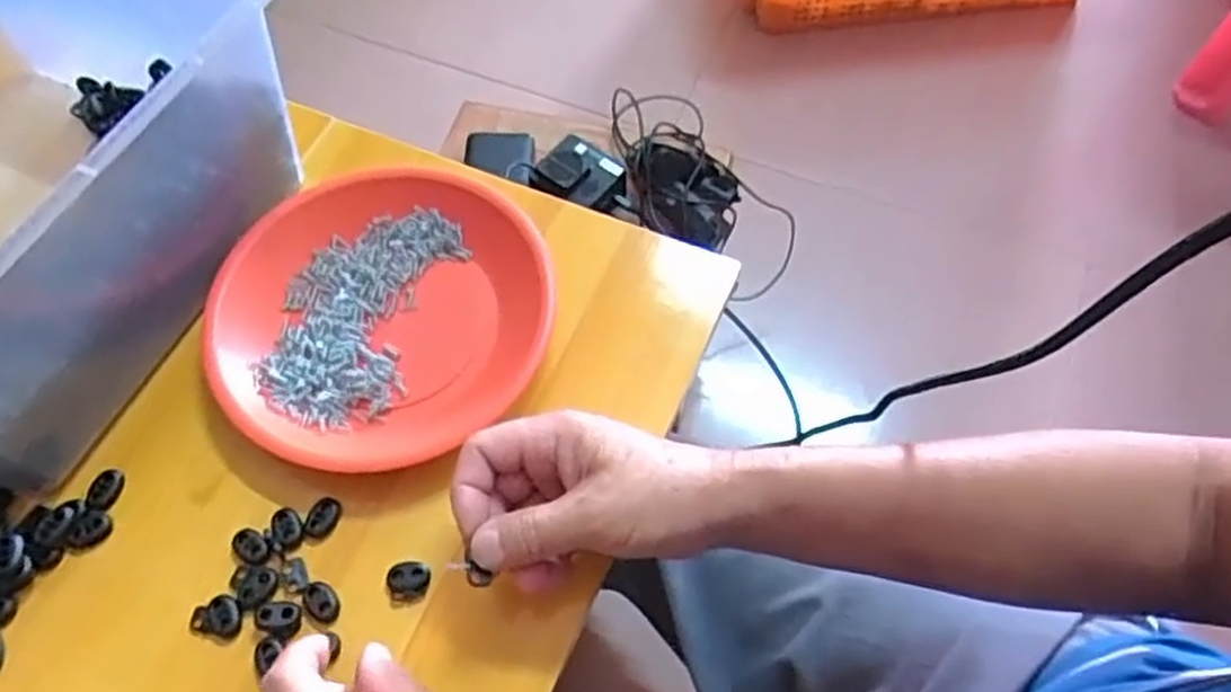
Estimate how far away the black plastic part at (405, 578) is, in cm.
41.8
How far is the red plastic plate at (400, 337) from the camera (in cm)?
47.6
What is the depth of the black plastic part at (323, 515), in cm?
43.3
